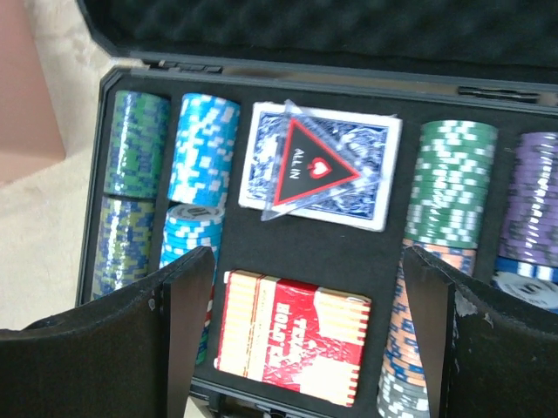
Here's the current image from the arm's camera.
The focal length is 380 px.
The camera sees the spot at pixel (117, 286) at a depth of 261 millimeters.
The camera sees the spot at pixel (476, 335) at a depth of 81 millimeters.
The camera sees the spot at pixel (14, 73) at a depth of 333 millimeters.
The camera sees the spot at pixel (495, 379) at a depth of 72 millimeters.
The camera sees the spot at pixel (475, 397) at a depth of 81 millimeters.
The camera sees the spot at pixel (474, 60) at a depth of 206 millimeters.
